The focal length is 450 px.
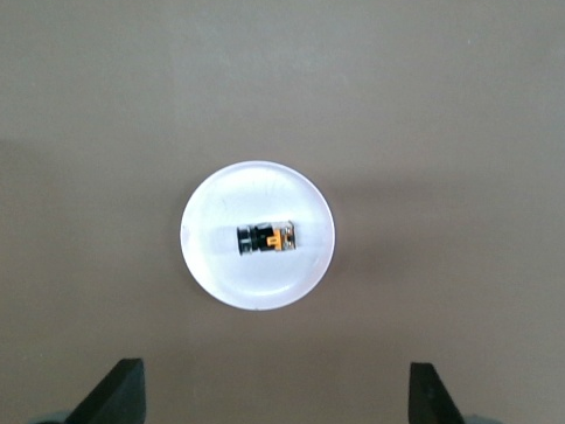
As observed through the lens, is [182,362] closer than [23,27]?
No

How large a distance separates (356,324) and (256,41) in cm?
37.3

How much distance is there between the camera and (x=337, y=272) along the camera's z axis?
57.6 centimetres

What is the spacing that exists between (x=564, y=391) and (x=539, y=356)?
7.0 cm

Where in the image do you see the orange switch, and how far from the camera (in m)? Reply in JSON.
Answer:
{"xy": [267, 237], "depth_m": 0.528}

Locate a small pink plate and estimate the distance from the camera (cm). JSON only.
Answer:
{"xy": [214, 268], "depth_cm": 57.1}

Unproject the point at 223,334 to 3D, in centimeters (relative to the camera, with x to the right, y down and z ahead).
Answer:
(-7.6, 16.0, 59.6)

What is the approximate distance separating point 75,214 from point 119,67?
0.185m

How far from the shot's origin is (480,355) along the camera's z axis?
1.965 ft

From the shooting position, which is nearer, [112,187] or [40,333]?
[112,187]

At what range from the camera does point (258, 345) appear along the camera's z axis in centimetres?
59.8

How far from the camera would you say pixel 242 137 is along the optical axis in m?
0.543

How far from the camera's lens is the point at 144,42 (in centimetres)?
52.2

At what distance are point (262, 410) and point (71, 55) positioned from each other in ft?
1.657

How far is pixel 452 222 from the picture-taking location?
56.1 centimetres

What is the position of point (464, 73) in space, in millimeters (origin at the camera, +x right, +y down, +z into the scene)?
(217, -166, 523)

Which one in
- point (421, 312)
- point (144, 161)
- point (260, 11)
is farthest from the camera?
point (421, 312)

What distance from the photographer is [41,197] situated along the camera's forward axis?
56.0 centimetres

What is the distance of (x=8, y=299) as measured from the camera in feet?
1.931
